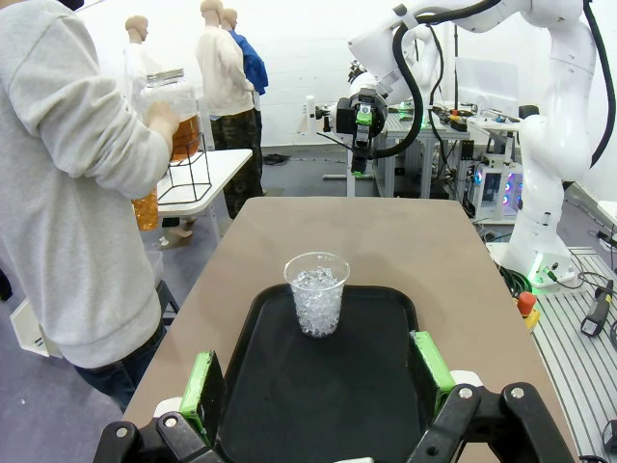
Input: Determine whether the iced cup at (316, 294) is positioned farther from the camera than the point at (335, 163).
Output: No
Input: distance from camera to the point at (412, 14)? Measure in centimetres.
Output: 56.4 cm
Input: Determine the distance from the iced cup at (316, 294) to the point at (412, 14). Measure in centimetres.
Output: 56.9 cm
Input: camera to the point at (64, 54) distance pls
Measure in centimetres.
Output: 32.7 cm
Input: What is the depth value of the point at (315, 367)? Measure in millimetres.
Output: 467 mm
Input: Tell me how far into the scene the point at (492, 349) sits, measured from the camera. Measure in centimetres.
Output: 47.6 cm
